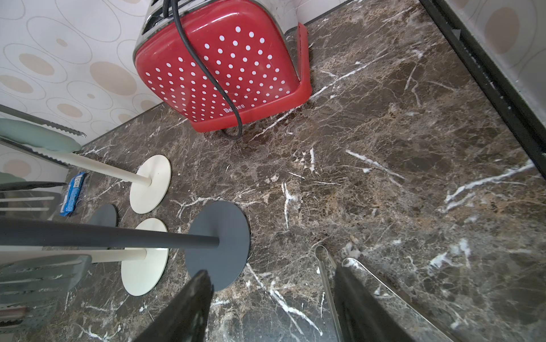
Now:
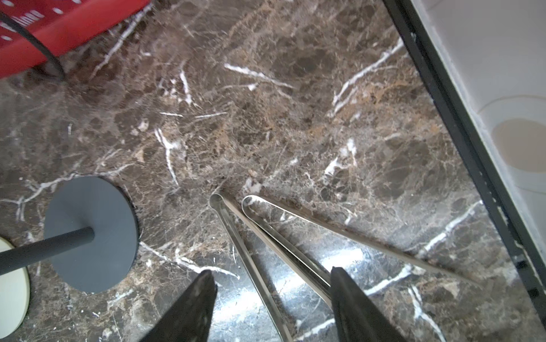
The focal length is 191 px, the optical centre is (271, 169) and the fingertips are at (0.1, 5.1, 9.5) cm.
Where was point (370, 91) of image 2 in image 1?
[491, 200]
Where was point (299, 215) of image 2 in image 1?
[397, 296]
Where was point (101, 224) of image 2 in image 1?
[224, 238]
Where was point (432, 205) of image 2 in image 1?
out of view
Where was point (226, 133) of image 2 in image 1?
[336, 199]
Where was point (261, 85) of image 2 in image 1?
[374, 170]
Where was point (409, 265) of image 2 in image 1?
out of view
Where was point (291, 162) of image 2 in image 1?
[394, 241]
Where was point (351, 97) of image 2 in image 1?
[466, 200]
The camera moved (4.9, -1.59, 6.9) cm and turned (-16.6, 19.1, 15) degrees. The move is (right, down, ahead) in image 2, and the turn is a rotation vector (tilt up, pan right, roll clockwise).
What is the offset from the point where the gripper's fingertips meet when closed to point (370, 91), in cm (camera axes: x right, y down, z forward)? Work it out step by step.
Same point in image 1: (491, 200)
Lens distortion: small, but non-square pixels can throw off triangulation
Depth by eye ≈ 20.2 cm
Right of the camera ≈ 10.5 cm
Down from the camera ≈ -7.7 cm
Offset = (right, down, depth) - fingertips = (10.5, -7.7, 20.2) - (0.1, 5.1, 9.5) = (10.4, -12.8, 10.7) cm
Between the fingers? no
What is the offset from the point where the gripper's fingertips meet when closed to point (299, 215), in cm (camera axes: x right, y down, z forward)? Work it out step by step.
Same point in image 1: (397, 296)
Lens distortion: small
With the camera's turn undone = (397, 296) rotated by (16.6, -19.1, -15) degrees = (327, 196)
Disparity in x = 327 - 299 = 28 px
Pixels from centre = 327 - 271 = 56 px
Depth = (focal length × move right - pixels from centre × move ahead) / disparity = (191 × 4.9 - 56 × 6.9) / 28 = (935.9 - 386.4) / 28 = 549.5 / 28 = 19.6 cm
Right of the camera ≈ 2.8 cm
Down from the camera ≈ 4.3 cm
Offset = (right, down, depth) - fingertips = (2.8, 4.3, 19.6) - (0.1, 5.1, 9.5) = (2.7, -0.8, 10.1) cm
Between the fingers? no
